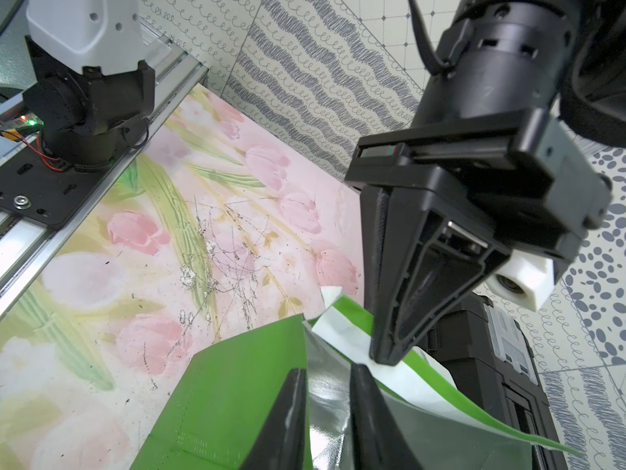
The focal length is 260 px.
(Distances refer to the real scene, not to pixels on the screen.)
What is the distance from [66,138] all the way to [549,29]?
406 millimetres

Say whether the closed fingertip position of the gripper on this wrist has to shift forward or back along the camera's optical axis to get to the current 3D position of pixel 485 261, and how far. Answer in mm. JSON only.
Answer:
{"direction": "forward", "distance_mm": 27}

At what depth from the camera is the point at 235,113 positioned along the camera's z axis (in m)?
0.541

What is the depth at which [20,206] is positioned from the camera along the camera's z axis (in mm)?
279

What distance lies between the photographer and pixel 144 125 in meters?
0.399

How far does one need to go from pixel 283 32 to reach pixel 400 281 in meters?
0.525

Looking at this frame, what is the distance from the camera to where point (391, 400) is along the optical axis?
0.140 metres

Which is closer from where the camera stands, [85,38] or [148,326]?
[85,38]

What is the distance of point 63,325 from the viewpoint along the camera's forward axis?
10.64 inches

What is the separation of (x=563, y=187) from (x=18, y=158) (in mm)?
453

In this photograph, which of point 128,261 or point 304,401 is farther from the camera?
point 128,261

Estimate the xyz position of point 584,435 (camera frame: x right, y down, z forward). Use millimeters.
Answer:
(437, 300, 406)

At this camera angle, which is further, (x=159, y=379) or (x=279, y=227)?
(x=279, y=227)

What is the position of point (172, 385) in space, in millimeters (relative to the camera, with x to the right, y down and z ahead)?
(-153, 152, 299)

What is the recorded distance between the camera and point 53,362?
0.256 metres

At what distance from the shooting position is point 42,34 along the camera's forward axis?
207 millimetres

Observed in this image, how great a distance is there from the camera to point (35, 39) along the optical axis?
0.212 metres

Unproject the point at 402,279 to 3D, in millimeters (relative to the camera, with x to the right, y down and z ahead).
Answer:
(38, 17, 109)

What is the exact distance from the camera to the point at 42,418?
0.240 meters

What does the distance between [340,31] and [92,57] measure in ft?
1.291

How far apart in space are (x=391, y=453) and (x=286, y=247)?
416 millimetres

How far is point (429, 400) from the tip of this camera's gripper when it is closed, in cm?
7.5

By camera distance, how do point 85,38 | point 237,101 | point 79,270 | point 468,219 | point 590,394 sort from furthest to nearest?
1. point 237,101
2. point 590,394
3. point 79,270
4. point 85,38
5. point 468,219

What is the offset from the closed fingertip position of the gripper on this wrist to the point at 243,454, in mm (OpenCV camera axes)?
(-38, 47, 31)

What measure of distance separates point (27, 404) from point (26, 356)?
0.037 meters

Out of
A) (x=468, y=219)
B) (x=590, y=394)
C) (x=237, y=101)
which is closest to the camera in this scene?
(x=468, y=219)

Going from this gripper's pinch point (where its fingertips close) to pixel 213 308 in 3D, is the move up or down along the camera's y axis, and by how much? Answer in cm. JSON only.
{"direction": "down", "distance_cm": 4.1}
